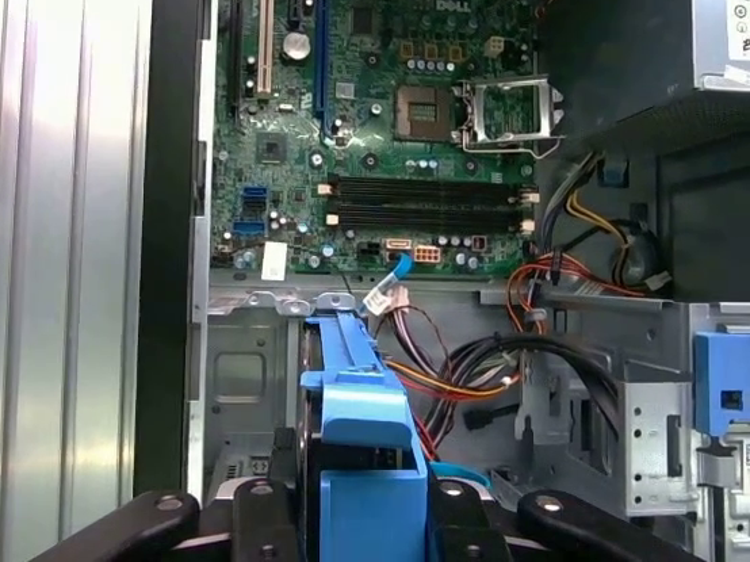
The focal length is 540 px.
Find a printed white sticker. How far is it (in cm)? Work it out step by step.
Location: (276, 249)
Opposite edges: (272, 281), (276, 243)
Apparent size = √((276 - 272)² + (281 - 243)²) = 38 px
True size ≈ 2.3 cm
Depth = focal length × true size / apparent size = 540 × 2.3 / 38 = 32.7 cm
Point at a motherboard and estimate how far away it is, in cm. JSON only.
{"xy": [345, 64], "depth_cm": 38.8}
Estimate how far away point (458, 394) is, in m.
0.323
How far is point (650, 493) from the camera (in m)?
0.242
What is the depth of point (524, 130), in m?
0.390
